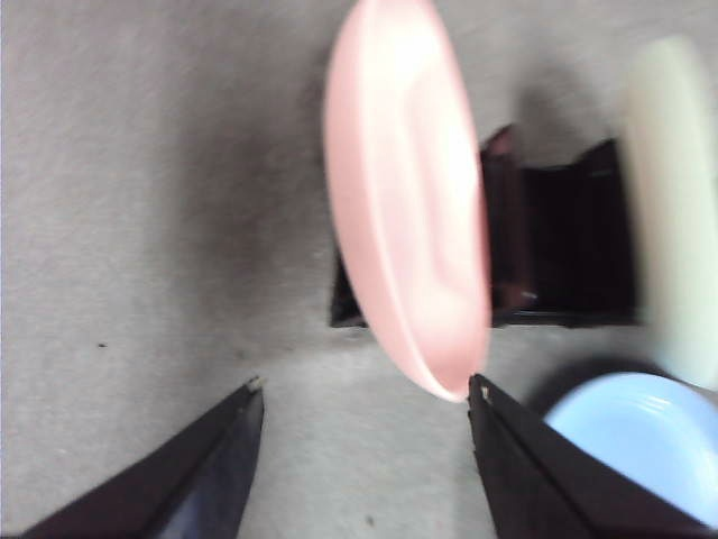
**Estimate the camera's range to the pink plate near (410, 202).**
Approximately 11.4 in.

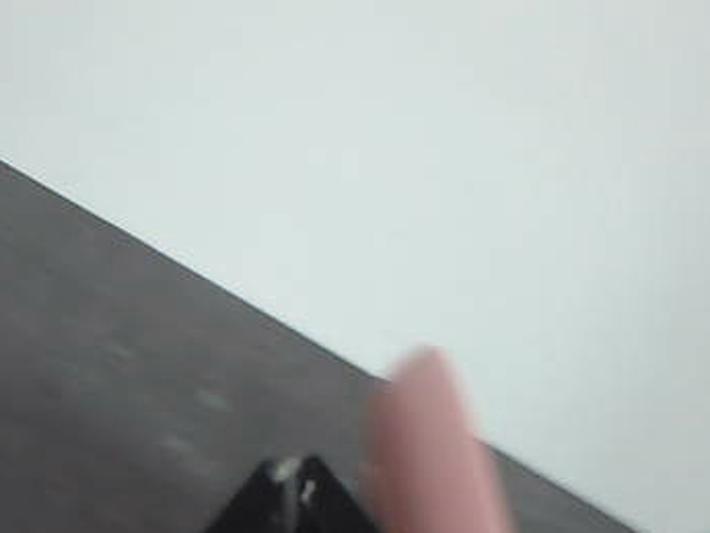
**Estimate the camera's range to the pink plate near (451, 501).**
Approximately 10.1 in.

